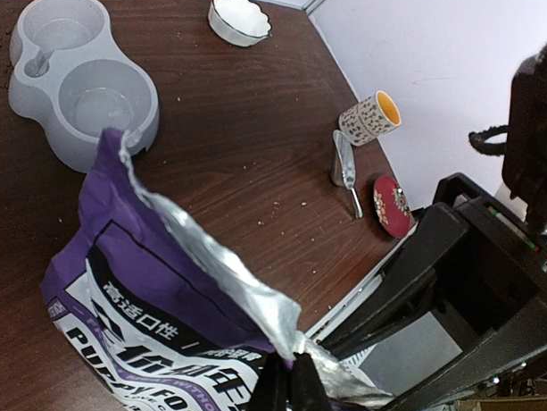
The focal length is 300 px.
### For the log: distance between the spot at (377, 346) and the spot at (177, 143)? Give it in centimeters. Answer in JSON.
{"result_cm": 51.5}

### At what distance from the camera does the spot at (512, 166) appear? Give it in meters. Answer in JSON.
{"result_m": 0.072}

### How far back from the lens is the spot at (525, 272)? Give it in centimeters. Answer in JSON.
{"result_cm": 8.2}

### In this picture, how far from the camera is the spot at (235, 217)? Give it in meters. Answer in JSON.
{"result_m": 0.432}

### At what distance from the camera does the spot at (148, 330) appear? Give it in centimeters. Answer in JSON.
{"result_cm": 12.3}

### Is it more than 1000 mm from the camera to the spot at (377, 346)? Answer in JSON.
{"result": false}

